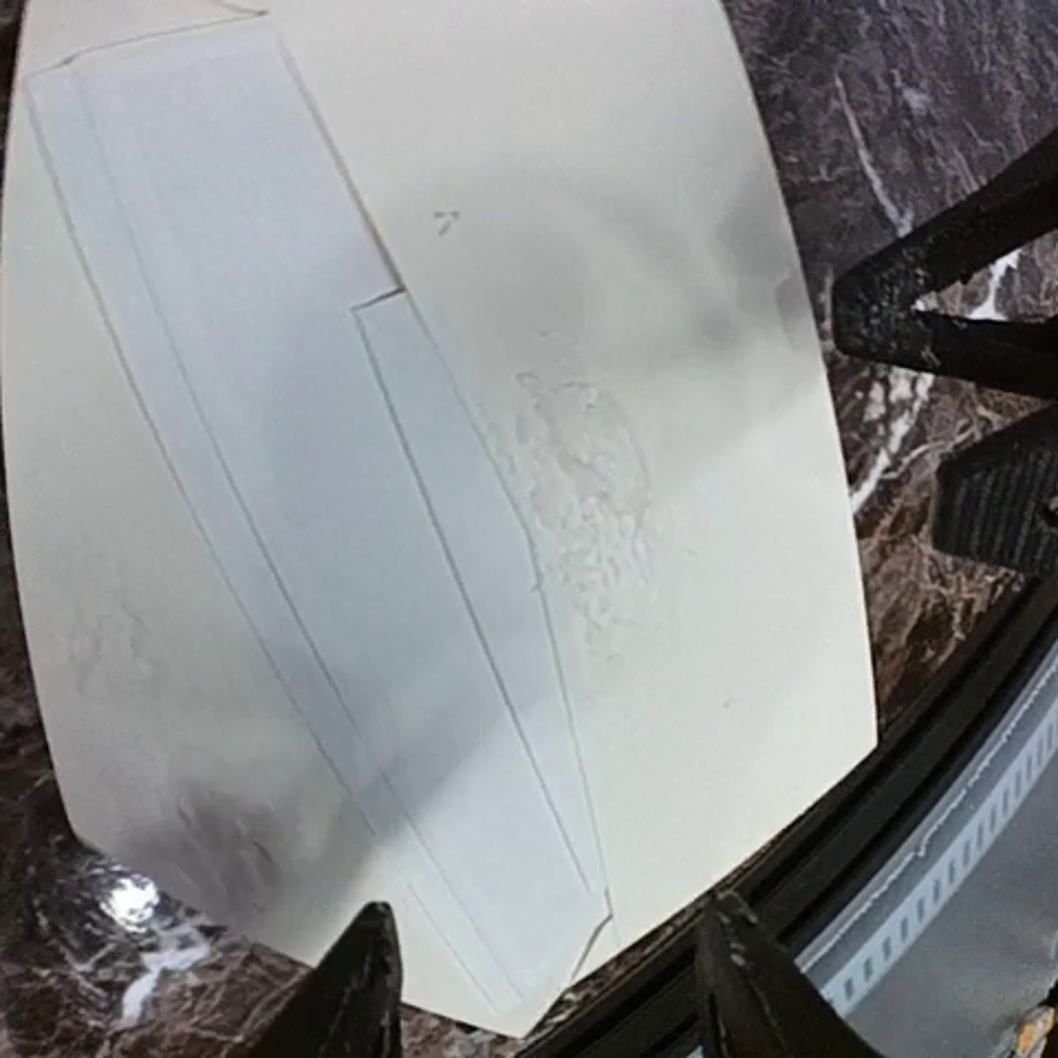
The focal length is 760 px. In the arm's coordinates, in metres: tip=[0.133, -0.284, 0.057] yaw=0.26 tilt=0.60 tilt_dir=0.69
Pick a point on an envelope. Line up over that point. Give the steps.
Envelope: at (433, 519)
Spot straight below the gripper: (420, 797)
Gap right in the image ≈ 0.006 m
Gap up in the image ≈ 0.050 m
Image right, in the arm's axes = (cos(yaw), sin(yaw)) = (cos(0.26), sin(0.26)) = (0.966, 0.257)
Image up, in the arm's axes = (-sin(yaw), cos(yaw)) = (-0.257, 0.966)
Move = gap right × image right + gap up × image up = 0.006 × (0.966, 0.257) + 0.050 × (-0.257, 0.966) = (-0.007, 0.050) m
Target = tip + move = (0.133, -0.284) + (-0.007, 0.050) = (0.126, -0.234) m
Length of the move = √((-0.007)² + 0.050²) = 0.050 m
Lined up before the move (within 0.02 m)? 0.050 ≥ 0.02, so no
